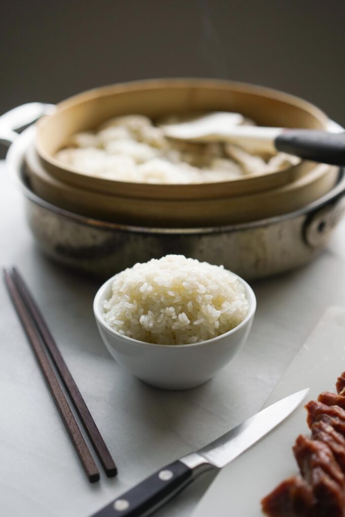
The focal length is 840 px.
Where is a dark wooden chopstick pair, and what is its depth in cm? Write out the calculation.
Pixel: (53, 384)
Edge pixels: (5, 269), (107, 475)
Span in pixels = sqrt((107 - 5)^2 + (475 - 269)^2) = 230 px
Physical span ≈ 16.0 cm
Depth = focal length * physical span / span in pixels = 840 * 16.0 / 230 = 58.4 cm
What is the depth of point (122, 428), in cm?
53.7
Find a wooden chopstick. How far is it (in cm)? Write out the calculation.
Pixel: (53, 382)
Edge pixels: (3, 270), (95, 480)
Span in pixels = sqrt((95 - 3)^2 + (480 - 270)^2) = 229 px
Physical span ≈ 15.4 cm
Depth = focal length * physical span / span in pixels = 840 * 15.4 / 229 = 56.5 cm
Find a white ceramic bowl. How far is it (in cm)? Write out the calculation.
Pixel: (173, 356)
Edge pixels: (107, 347), (236, 353)
Span in pixels = sqrt((236 - 107)^2 + (353 - 347)^2) = 129 px
Physical span ≈ 8.2 cm
Depth = focal length * physical span / span in pixels = 840 * 8.2 / 129 = 53.4 cm
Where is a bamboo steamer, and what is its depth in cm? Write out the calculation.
Pixel: (181, 208)
Edge pixels: (33, 189), (325, 192)
Span in pixels = sqrt((325 - 33)^2 + (192 - 189)^2) = 292 px
Physical span ≈ 22.9 cm
Depth = focal length * physical span / span in pixels = 840 * 22.9 / 292 = 65.9 cm
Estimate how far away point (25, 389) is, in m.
0.574
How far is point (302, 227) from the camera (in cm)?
65.3
